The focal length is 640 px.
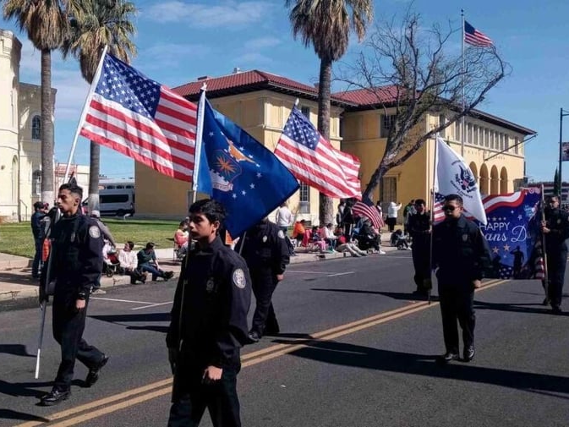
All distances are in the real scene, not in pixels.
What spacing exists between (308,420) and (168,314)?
543 centimetres

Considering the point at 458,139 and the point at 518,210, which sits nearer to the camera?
the point at 518,210

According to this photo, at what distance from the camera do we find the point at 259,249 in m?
8.06

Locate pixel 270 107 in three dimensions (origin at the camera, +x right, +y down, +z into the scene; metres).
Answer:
(-0.78, -6.11, 37.28)

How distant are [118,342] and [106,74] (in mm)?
3301

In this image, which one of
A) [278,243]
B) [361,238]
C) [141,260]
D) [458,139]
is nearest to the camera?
[278,243]

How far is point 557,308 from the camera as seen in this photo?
1038 centimetres

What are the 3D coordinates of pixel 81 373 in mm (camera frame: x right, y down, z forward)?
(-2068, 1629, 6576)

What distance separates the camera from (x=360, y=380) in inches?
253

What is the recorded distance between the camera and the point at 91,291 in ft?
18.6

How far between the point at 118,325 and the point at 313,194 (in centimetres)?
3144

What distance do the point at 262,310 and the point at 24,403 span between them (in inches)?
125

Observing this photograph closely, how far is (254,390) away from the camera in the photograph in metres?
6.00

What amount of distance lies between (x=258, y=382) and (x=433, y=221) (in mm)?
3372

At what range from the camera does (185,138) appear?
794 cm

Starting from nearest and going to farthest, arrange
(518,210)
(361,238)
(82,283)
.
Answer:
1. (82,283)
2. (518,210)
3. (361,238)

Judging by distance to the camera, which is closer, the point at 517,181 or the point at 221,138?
the point at 221,138

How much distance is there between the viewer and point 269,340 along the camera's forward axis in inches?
321

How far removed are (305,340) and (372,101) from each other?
38223 millimetres

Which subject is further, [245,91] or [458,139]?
[458,139]

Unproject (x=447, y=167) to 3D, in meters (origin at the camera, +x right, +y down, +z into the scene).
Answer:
(2.32, -0.65, 9.17)

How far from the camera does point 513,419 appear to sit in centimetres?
532

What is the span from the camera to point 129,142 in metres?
7.75
